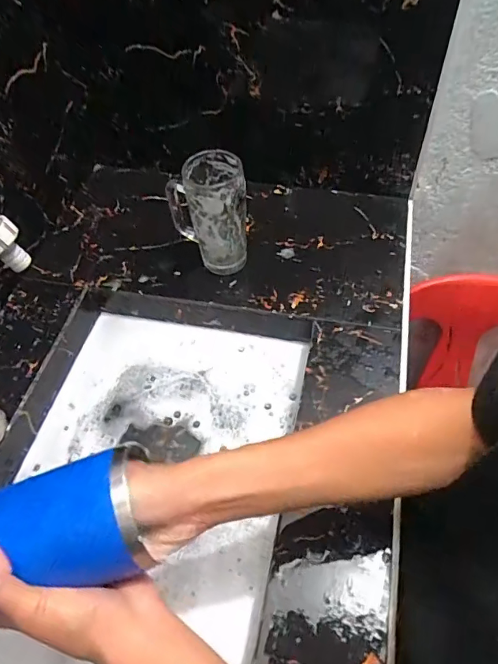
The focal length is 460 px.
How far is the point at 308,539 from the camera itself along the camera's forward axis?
467 mm

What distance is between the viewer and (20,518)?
0.989ft

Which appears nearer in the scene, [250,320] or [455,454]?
[455,454]

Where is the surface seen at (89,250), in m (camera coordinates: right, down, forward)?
(-0.252, -0.129, 0.728)

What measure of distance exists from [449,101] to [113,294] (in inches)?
21.48

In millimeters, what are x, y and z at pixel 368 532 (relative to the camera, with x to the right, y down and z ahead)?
(120, 202, 464)

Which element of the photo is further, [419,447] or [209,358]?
[209,358]

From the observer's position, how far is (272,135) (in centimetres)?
72.5

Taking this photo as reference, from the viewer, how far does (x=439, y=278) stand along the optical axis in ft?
2.796

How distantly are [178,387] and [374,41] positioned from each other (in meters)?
0.519

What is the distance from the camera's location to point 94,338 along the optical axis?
71.2cm

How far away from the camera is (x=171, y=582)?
0.502m

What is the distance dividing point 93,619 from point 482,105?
0.725m

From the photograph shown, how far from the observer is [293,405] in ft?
2.045

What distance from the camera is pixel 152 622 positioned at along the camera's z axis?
302 mm

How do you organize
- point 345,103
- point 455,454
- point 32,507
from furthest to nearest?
point 345,103 → point 455,454 → point 32,507

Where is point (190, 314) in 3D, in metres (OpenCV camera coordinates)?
(-0.087, -0.025, 0.686)

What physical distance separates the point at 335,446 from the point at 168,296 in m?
0.393

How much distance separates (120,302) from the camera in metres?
0.691

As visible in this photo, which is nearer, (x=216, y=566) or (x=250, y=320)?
(x=216, y=566)

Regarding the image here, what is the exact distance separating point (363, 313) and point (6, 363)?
484mm

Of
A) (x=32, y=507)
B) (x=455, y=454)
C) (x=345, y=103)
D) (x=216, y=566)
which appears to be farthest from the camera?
(x=345, y=103)

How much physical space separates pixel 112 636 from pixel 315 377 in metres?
0.358
